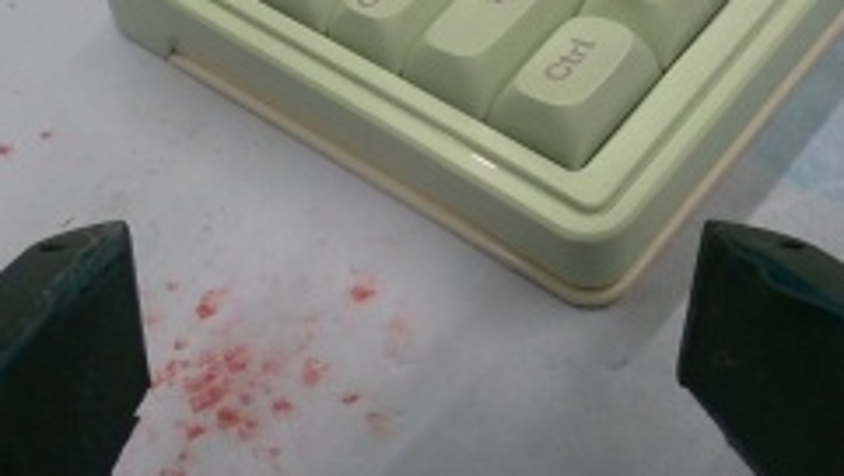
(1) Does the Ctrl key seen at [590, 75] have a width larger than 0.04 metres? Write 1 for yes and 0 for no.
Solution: 0
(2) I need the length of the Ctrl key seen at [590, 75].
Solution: roughly 0.023 metres
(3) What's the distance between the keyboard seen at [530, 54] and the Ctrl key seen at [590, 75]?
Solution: roughly 0.014 metres
